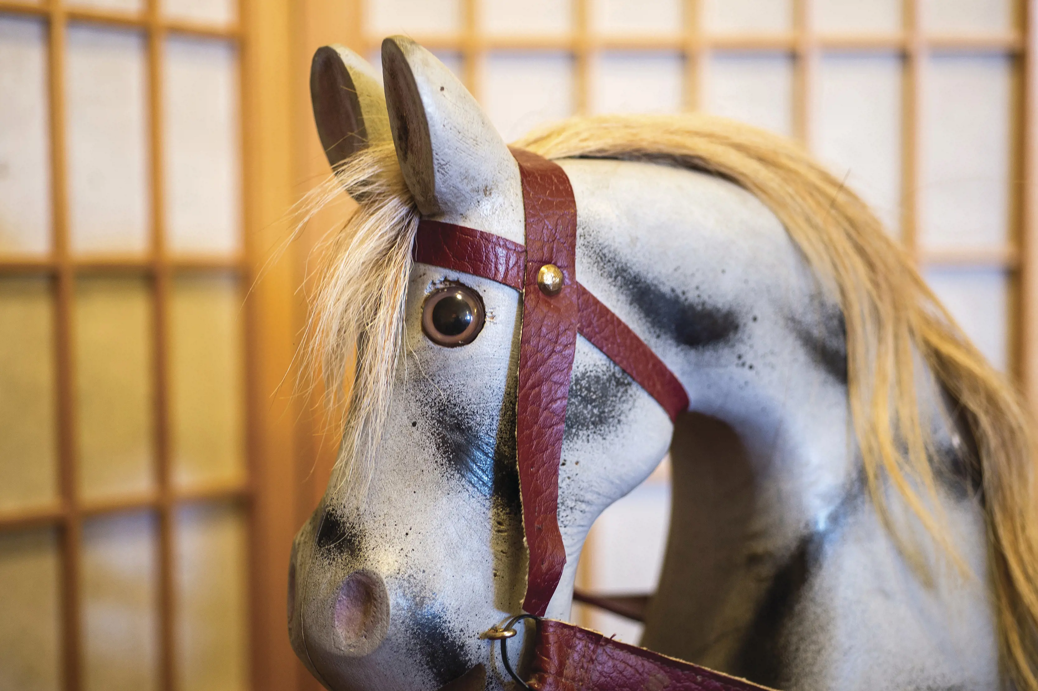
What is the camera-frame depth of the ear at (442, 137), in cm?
75.0
